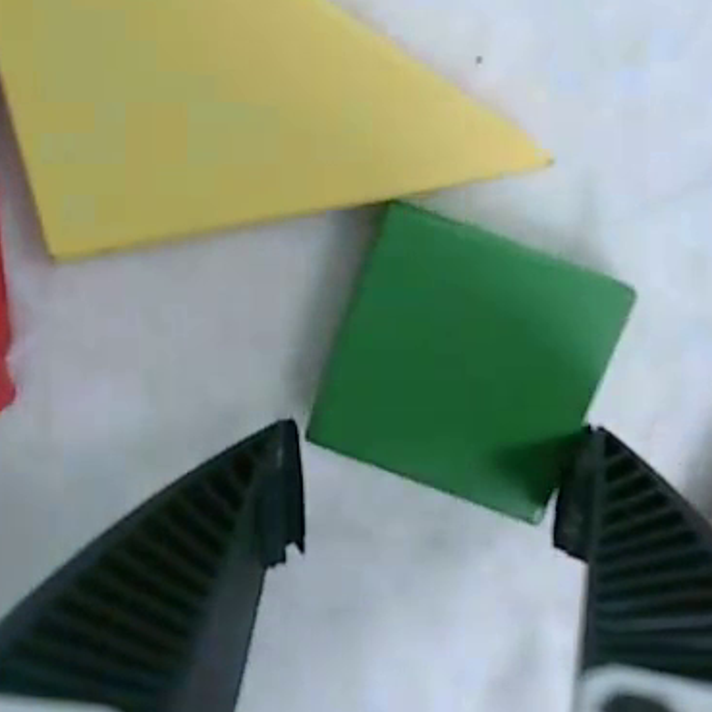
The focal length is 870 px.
How wide does the hand have to open to take the green square at (477, 342) in cm? -> 3.7 cm
From where this photo was taken, how far away is the yellow triangle at (190, 87) in cm? -> 12.1 cm
I'd like the distance from the camera to the green square at (477, 342). [cm] -> 12.5 cm
